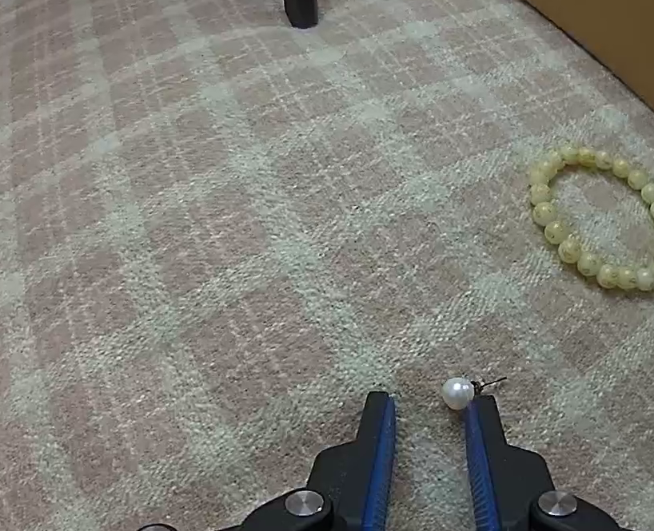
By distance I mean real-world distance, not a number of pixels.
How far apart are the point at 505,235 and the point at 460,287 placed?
0.025 meters

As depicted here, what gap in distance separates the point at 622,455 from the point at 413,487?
0.061 m

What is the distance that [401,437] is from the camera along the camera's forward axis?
0.120 meters

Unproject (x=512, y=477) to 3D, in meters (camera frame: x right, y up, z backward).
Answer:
(0.034, -0.040, -0.082)

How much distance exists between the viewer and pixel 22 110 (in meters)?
0.184

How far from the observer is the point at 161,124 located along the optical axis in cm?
17.4

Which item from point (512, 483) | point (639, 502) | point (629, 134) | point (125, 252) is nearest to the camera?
point (512, 483)

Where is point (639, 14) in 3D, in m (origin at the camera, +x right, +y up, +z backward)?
(0.122, 0.107, -0.154)

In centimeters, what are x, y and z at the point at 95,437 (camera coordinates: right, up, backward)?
(-6.6, -4.6, -12.0)

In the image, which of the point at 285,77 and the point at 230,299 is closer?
the point at 230,299

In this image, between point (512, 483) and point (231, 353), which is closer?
point (512, 483)

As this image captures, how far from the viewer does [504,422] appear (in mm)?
120

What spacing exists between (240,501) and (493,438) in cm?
6.5

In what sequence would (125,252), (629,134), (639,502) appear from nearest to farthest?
(639,502) → (125,252) → (629,134)

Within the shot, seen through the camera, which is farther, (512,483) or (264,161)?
(264,161)

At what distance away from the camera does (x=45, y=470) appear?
116mm

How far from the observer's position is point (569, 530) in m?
0.063

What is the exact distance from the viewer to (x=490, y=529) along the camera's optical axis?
70 millimetres

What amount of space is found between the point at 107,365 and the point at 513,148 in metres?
0.152

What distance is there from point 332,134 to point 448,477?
0.381ft

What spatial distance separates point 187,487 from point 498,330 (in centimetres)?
9.6

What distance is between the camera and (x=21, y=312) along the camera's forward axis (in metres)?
0.138

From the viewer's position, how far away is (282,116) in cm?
17.3
